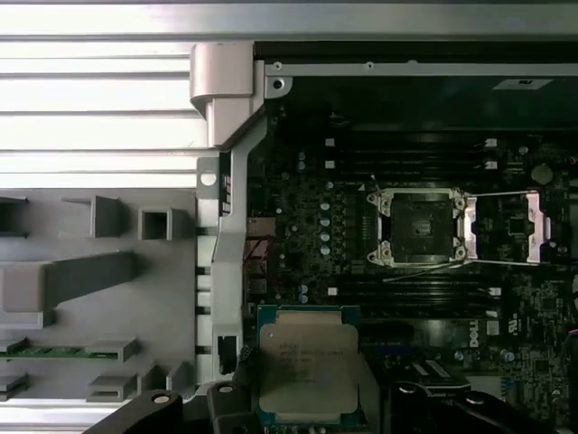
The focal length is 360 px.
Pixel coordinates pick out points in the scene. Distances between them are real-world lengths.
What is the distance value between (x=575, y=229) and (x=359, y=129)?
0.229 metres

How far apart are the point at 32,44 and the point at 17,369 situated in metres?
0.332

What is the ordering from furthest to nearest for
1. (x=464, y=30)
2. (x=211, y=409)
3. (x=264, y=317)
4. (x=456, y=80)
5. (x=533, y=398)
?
(x=464, y=30) → (x=533, y=398) → (x=456, y=80) → (x=264, y=317) → (x=211, y=409)

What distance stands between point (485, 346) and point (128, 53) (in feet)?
1.503

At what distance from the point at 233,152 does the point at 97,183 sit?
227 mm

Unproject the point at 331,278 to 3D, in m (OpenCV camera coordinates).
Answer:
(0.042, 0.055, 0.337)

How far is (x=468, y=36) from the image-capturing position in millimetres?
363

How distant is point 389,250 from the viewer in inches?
13.18

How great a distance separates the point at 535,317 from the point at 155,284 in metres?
0.368

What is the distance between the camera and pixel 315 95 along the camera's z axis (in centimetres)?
23.3

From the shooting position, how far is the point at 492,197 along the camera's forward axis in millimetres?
339

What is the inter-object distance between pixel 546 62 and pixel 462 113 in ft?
0.335

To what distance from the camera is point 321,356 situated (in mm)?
153

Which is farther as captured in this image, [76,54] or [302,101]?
[76,54]

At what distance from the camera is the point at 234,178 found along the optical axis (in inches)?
8.14

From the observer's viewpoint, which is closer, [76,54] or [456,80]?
[456,80]

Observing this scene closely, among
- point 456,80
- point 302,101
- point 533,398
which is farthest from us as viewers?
point 533,398

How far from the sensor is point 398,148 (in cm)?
33.9

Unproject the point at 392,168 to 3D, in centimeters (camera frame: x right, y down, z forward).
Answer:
(10.0, -4.9, 33.9)

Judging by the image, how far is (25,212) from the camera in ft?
1.178

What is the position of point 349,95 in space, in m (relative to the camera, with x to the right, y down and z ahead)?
(0.041, -0.083, 0.237)

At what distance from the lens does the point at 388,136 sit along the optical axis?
340mm
